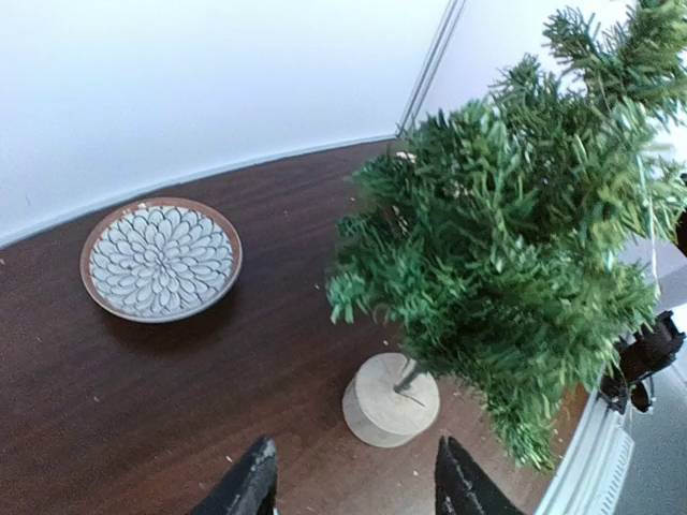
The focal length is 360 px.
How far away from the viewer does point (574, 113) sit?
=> 14.2 cm
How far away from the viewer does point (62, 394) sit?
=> 27.7 cm
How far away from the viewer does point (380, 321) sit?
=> 47.5 cm
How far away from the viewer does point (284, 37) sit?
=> 51.6 cm
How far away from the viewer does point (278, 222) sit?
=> 54.8 cm
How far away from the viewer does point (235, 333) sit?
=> 39.9 cm
